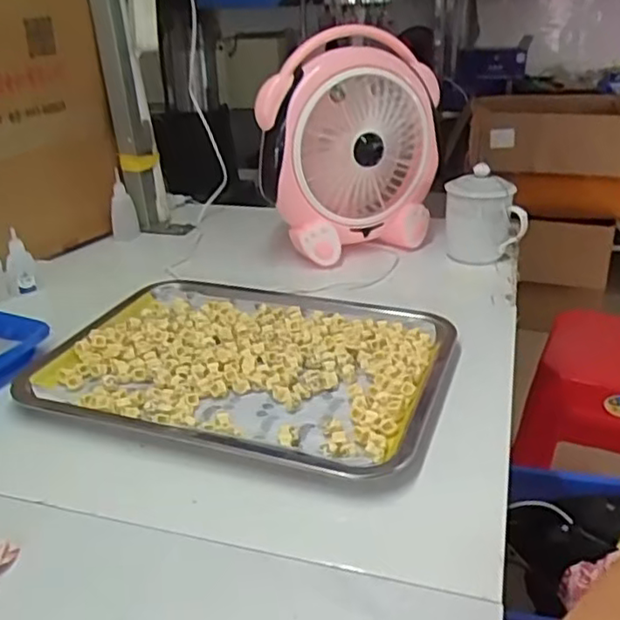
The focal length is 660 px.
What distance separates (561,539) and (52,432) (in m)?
0.59

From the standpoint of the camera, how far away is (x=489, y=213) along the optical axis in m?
0.82

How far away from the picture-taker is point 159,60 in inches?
36.09

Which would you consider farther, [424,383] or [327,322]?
[327,322]

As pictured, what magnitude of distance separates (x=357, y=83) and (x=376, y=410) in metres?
0.46

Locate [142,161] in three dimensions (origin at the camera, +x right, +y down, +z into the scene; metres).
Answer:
(-0.250, -0.222, 0.978)

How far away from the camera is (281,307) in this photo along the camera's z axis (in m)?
0.69

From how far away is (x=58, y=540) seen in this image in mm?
437

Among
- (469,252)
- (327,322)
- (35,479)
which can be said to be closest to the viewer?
(35,479)

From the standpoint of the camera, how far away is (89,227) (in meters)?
0.95

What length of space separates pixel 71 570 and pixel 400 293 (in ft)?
1.62

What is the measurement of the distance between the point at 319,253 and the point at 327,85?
0.673 ft

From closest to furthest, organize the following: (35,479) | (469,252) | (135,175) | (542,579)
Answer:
(35,479) < (542,579) < (469,252) < (135,175)

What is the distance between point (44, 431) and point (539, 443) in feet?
2.84

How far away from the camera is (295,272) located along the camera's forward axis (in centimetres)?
81.9

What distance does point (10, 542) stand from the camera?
1.391ft

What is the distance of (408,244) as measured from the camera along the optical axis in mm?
903

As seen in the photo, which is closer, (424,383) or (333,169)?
(424,383)

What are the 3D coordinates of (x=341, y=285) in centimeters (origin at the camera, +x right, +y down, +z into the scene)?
(3.8, -2.9, 78.4)

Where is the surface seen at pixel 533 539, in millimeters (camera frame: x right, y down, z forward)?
(268, 274, 783)

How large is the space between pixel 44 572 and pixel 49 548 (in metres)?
0.02

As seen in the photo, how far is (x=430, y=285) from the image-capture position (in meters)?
0.82

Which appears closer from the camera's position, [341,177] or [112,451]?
[112,451]
